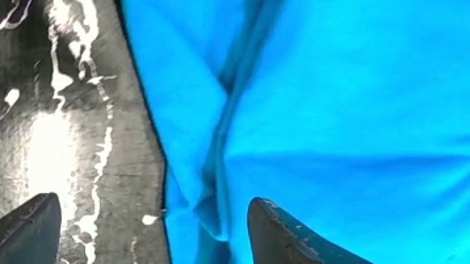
Q: Please tell me the depth of the cloth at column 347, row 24 as seen from the camera.
A. 756 mm B. 408 mm C. 220 mm
A: C
Q: Is the gripper lined up with the cloth to within 47 mm?
A. No B. Yes
A: A
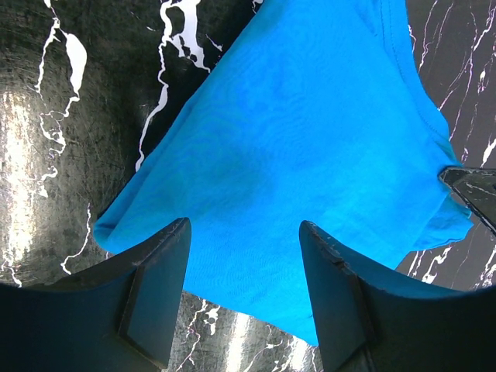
Q: Please tell me the depth of the turquoise t-shirt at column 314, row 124 as seen from the camera.
A. 265 mm B. 172 mm
A: B
Q: Is the gripper lined up with the turquoise t-shirt to within 20 mm?
A. Yes B. No
A: B
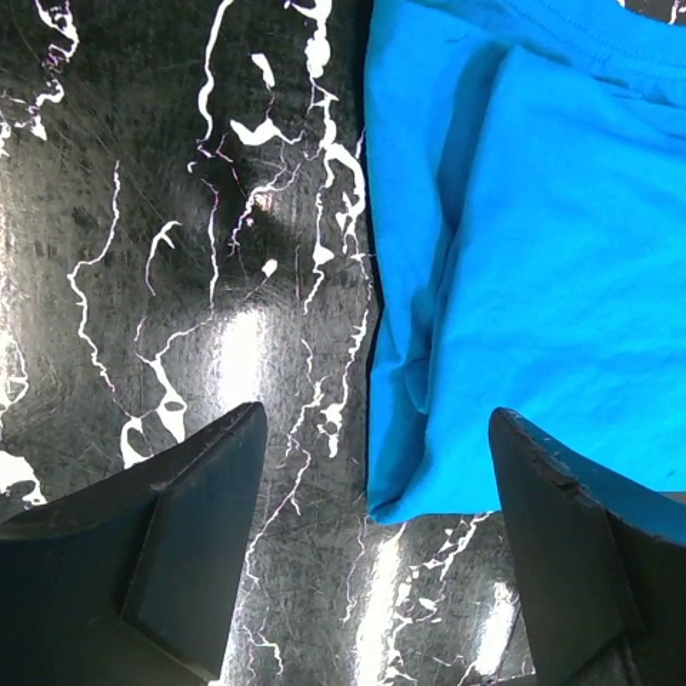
Q: Please tell me the depth of the cloth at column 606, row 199 as seen from the camera.
A. 222 mm B. 127 mm
A: A
